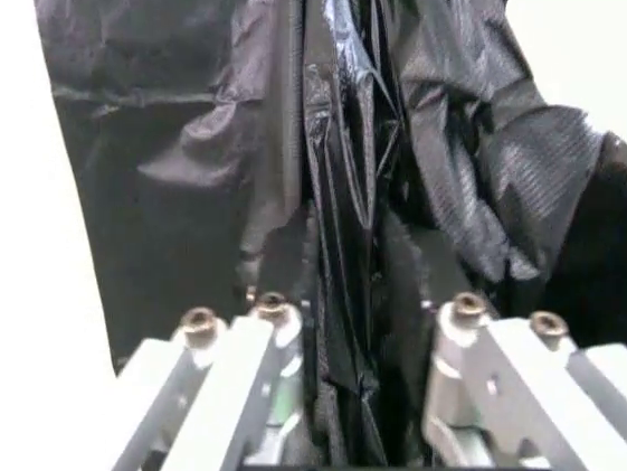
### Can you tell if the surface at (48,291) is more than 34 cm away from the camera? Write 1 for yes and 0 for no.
0

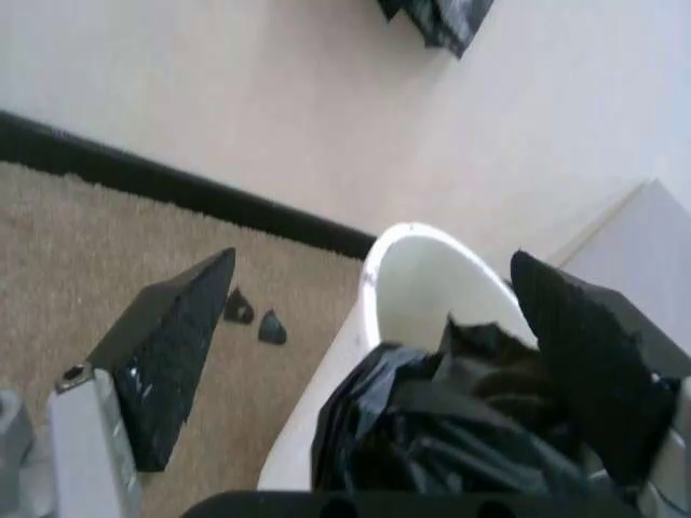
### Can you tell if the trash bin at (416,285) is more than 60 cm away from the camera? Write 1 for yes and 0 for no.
0

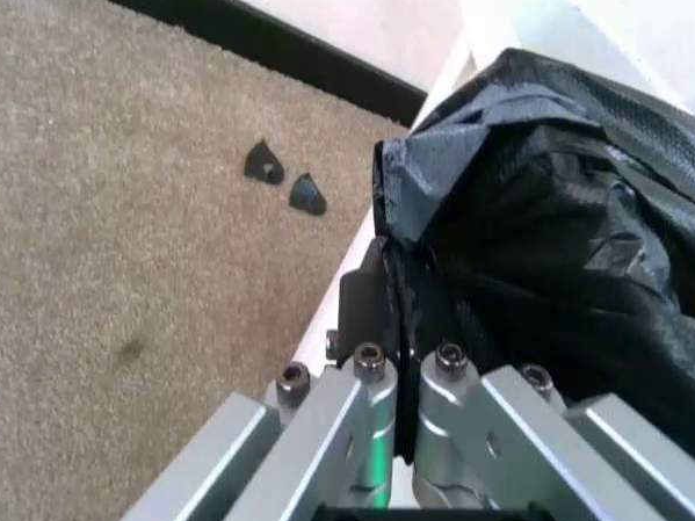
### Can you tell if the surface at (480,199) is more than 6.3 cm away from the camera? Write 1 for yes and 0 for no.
1

